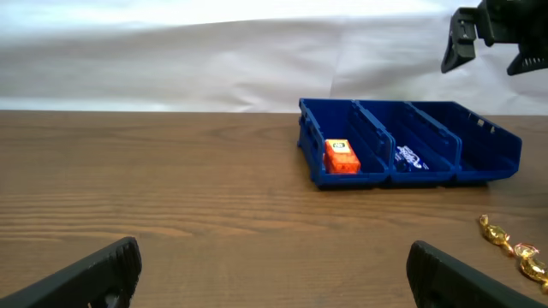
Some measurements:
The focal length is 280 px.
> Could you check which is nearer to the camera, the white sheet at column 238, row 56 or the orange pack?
The orange pack.
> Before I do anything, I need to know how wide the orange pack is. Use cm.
4.5 centimetres.
